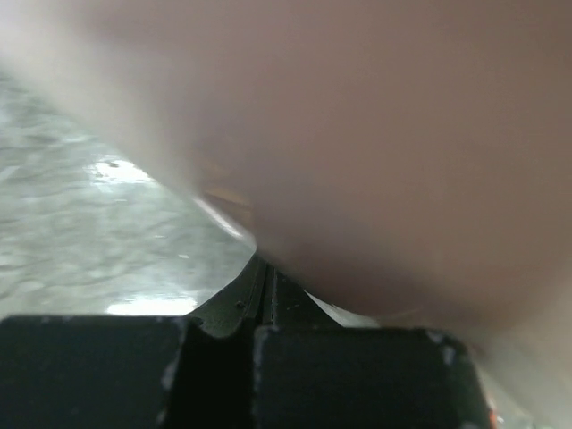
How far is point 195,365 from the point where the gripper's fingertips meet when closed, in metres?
0.107

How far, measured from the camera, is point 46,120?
0.696 ft

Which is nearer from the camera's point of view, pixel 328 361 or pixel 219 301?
pixel 328 361

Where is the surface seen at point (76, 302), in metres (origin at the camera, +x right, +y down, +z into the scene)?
(-0.138, 0.057, 0.230)

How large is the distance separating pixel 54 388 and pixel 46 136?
9.13 inches

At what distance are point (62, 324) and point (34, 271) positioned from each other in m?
0.236

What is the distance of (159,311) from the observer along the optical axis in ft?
0.789

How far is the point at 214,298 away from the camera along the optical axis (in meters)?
0.092

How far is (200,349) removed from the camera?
43 mm

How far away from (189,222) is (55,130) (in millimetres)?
98

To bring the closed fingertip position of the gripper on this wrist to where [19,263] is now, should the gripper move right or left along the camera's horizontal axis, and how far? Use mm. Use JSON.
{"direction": "left", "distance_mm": 163}

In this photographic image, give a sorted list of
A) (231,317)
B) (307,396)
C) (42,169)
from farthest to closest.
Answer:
(42,169) > (231,317) > (307,396)

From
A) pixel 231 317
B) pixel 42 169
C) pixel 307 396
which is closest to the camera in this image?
pixel 307 396

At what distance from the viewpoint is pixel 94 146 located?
219 millimetres

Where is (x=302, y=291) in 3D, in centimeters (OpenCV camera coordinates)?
(0.5, 2.1, 9.8)

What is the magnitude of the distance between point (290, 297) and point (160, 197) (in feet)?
0.540

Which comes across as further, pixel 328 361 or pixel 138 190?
pixel 138 190

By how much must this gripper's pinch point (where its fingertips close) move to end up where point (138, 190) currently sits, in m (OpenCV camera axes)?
(-0.089, -0.035, 0.078)

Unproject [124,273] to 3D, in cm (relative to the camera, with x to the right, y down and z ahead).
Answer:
(-10.7, 3.8, 23.3)

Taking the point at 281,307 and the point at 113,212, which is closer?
the point at 281,307

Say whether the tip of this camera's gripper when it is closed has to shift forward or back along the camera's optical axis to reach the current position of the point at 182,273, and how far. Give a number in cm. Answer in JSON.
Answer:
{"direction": "forward", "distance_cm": 9.1}

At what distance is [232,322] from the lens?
0.248 ft

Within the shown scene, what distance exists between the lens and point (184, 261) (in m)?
0.239

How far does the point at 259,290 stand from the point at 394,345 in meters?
0.071

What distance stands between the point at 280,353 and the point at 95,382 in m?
0.016

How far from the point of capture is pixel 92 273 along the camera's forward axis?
22.9 centimetres

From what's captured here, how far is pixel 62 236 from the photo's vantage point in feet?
0.730
